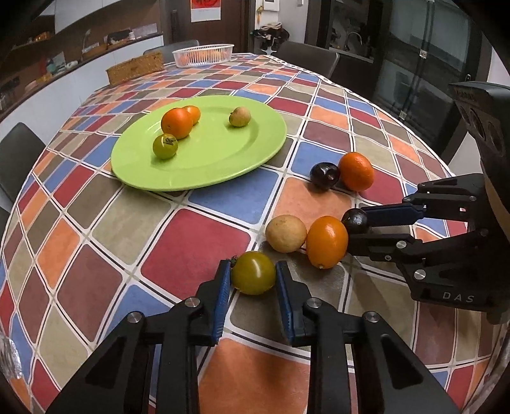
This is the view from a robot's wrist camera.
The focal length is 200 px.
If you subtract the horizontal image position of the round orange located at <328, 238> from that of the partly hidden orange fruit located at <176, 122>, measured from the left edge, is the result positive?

No

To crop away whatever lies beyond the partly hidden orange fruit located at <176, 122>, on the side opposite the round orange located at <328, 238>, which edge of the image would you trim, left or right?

Left

